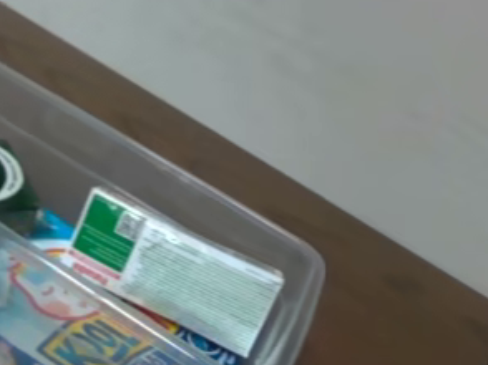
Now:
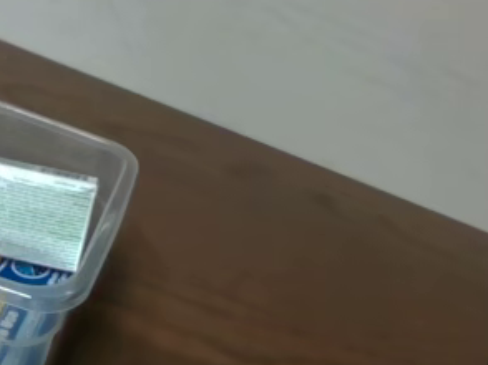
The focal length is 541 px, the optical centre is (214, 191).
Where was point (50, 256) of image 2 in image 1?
[226, 336]
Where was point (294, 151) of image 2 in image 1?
[455, 272]
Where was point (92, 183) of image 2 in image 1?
[278, 277]
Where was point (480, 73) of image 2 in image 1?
out of view
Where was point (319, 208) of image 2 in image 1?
[477, 339]
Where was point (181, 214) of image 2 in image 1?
[336, 316]
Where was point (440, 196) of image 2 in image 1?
out of view
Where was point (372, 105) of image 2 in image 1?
out of view
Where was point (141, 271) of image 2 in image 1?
out of view
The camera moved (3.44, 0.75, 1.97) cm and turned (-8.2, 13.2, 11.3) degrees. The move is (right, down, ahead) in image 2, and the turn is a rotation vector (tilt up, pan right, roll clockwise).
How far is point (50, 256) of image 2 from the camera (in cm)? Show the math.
Same point in image 1: (226, 336)
Lens distortion: small
Without the rotation = (226, 336) rotated by (8.2, -13.2, -11.3) degrees = (122, 265)
Disparity in x = 122 − 50 = 72 px
Pixels from centre = 122 − 214 = -92 px
Depth = (focal length × move right − pixels from centre × move ahead) / disparity = (541 × 3.44 − (-92) × 1.97) / 72 = (1861.04 − (-181.24)) / 72 = 2042.28 / 72 = 28.4 cm
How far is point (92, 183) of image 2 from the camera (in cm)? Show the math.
Same point in image 1: (278, 277)
Lens distortion: small
Without the rotation = (278, 277) rotated by (8.2, -13.2, -11.3) degrees = (161, 197)
Disparity in x = 161 − 92 = 69 px
Pixels from centre = 161 − 214 = -53 px
Depth = (focal length × move right − pixels from centre × move ahead) / disparity = (541 × 3.44 − (-53) × 1.97) / 69 = (1861.04 − (-104.41)) / 69 = 1965.45 / 69 = 28.5 cm
